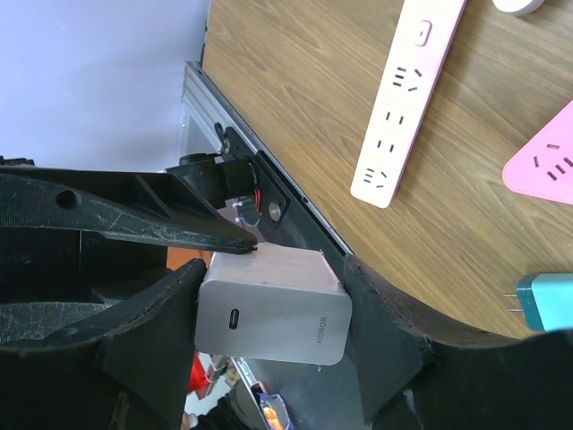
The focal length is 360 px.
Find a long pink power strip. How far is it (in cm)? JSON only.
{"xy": [428, 21], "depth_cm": 27.5}
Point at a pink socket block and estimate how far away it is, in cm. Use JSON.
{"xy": [540, 170], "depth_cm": 23.9}
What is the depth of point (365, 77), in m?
0.375
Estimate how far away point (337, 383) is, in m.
0.561
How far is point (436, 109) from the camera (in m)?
0.321
